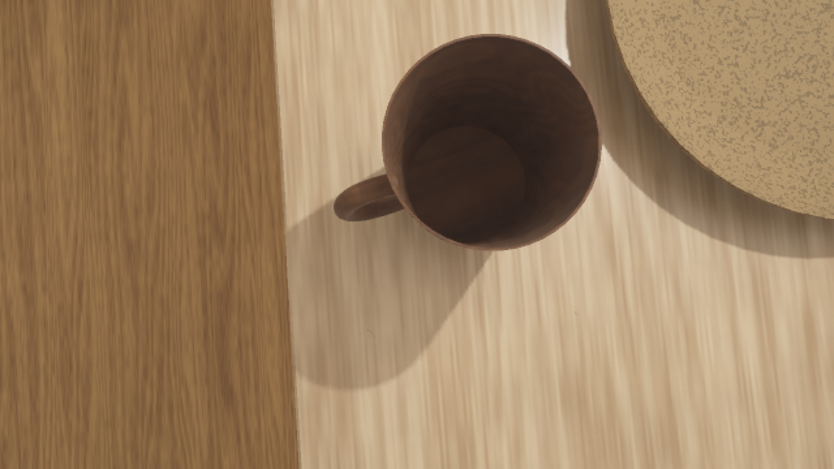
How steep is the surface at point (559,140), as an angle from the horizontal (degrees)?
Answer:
86 deg
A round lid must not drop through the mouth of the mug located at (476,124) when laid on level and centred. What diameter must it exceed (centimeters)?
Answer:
9 centimeters
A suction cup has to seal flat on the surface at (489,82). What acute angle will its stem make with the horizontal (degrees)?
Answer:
4 deg
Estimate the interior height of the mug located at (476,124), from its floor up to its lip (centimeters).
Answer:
11 centimeters
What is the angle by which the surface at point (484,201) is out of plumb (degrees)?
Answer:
90 deg
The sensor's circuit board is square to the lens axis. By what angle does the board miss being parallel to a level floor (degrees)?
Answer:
4 deg
